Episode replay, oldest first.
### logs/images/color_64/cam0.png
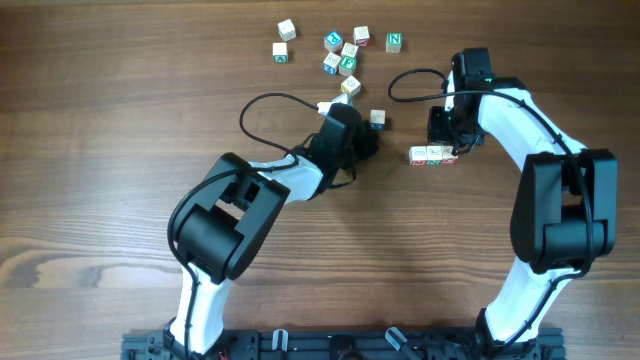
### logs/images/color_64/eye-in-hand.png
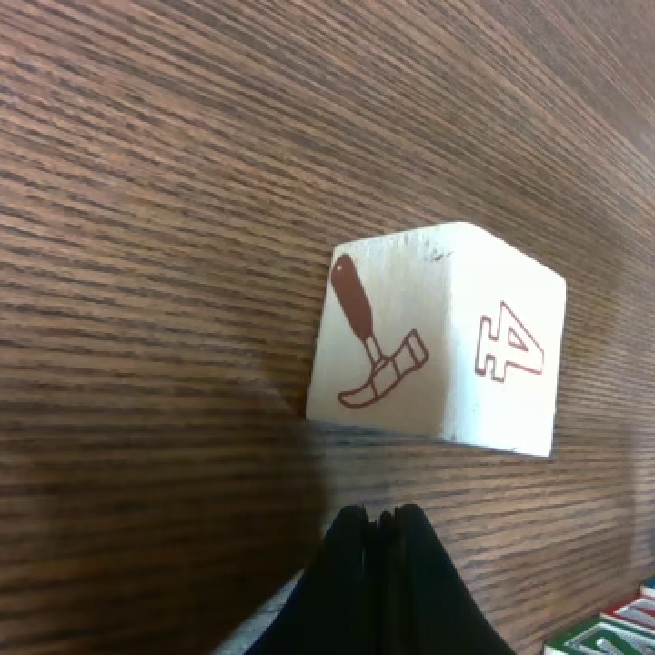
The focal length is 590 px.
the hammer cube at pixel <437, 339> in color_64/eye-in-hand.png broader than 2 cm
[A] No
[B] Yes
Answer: [B]
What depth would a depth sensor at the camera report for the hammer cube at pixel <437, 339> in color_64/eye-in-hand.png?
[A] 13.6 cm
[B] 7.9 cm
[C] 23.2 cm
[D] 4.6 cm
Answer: [B]
